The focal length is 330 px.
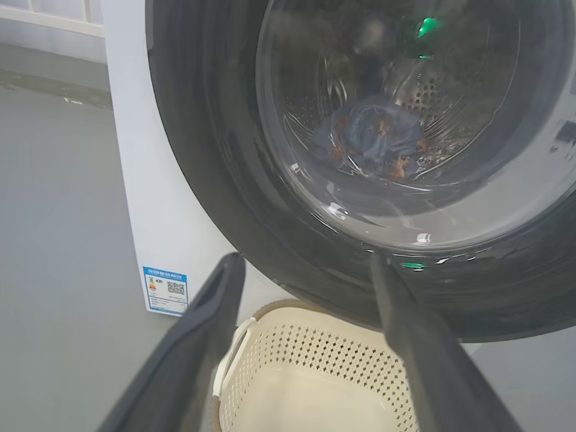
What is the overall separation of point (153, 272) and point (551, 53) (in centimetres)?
57.0

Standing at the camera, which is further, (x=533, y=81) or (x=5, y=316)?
(x=5, y=316)

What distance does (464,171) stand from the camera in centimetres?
38.5

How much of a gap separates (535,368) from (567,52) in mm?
608

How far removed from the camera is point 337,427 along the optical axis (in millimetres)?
497

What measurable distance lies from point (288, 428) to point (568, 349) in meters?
0.623

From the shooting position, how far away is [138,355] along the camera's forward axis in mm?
533

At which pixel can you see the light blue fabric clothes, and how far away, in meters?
(377, 139), 0.426 meters

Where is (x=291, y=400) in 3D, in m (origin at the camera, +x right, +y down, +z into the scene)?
(0.007, 0.291, 0.521)

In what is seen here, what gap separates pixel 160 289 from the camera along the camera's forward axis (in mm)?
531

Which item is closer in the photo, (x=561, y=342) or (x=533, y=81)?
(x=533, y=81)

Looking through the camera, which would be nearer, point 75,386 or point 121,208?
point 75,386

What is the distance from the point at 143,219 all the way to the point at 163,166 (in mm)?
94

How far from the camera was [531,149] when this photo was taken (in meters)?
0.343

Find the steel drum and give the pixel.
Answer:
(464, 82)

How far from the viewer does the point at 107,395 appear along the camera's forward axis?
48.3cm

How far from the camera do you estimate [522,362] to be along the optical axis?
60.9cm

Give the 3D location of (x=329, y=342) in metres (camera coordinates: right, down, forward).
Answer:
(0.066, 0.201, 0.518)

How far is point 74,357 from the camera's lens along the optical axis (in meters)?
0.519
